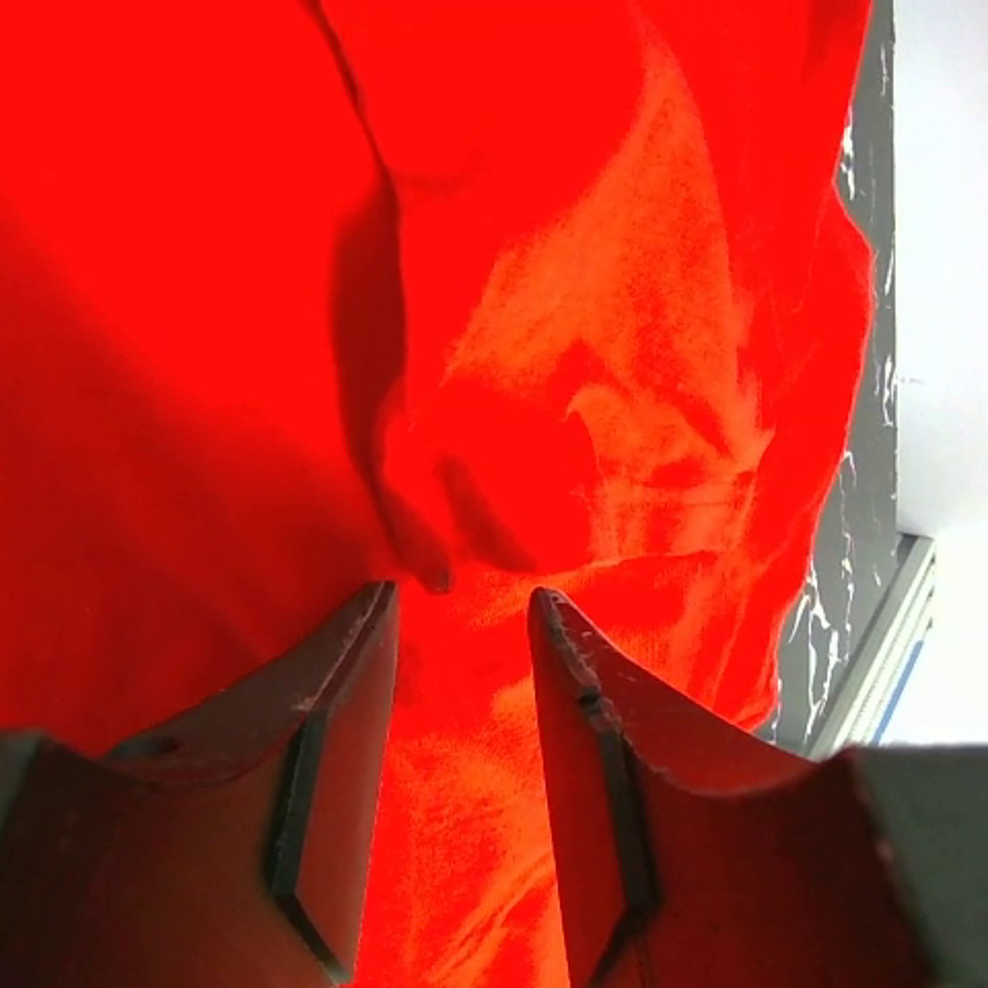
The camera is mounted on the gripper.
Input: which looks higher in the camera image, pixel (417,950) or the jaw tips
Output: The jaw tips are higher in the camera image.
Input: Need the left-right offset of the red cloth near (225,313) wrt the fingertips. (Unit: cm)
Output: About 3.4 cm to the left, I think.
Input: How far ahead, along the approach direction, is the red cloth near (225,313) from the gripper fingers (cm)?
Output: It's 1.5 cm.
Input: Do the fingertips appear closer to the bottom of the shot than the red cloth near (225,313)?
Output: Yes.
